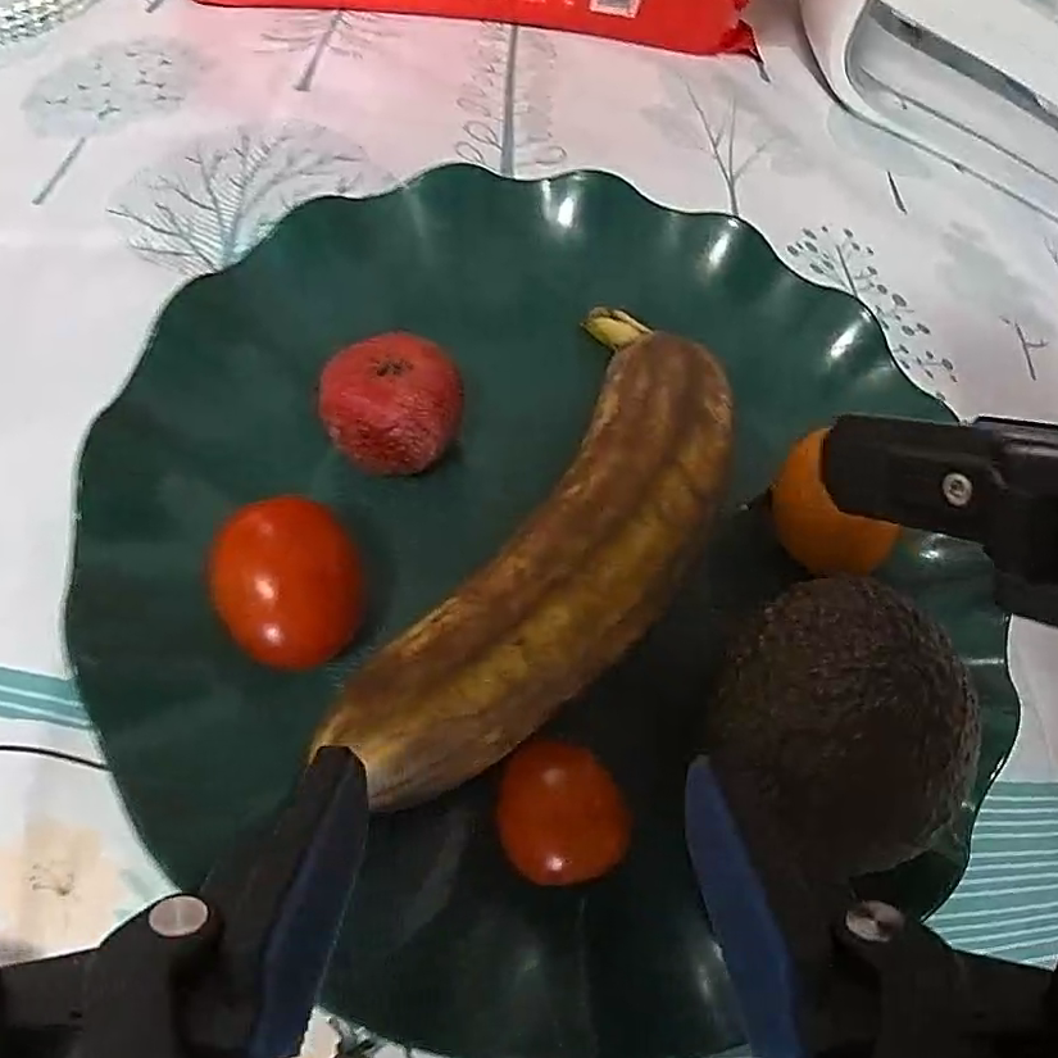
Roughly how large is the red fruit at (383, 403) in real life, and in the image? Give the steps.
Physical span ≈ 3.3 cm
Edges: (319, 403), (462, 403)
Apparent span = 462 - 319 = 143 px
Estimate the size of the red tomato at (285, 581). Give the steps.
Physical span ≈ 3.6 cm
Edges: (272, 499), (300, 669)
Apparent span = √((300 - 272)² + (669 - 499)²) = 172 px
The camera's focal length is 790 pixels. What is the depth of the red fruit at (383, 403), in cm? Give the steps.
Distance = focal length · physical span / apparent span = 790 · 3.3 / 143 = 18.2 cm
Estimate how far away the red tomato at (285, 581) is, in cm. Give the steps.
Distance = focal length · physical span / apparent span = 790 · 3.6 / 172 = 16.5 cm
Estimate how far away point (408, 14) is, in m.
0.307
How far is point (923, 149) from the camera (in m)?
0.341
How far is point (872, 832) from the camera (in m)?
0.132
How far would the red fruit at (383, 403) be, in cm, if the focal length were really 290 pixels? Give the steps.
Distance = focal length · physical span / apparent span = 290 · 3.3 / 143 = 6.7 cm
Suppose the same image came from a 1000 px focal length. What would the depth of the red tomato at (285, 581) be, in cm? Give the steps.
Distance = focal length · physical span / apparent span = 1000 · 3.6 / 172 = 20.9 cm
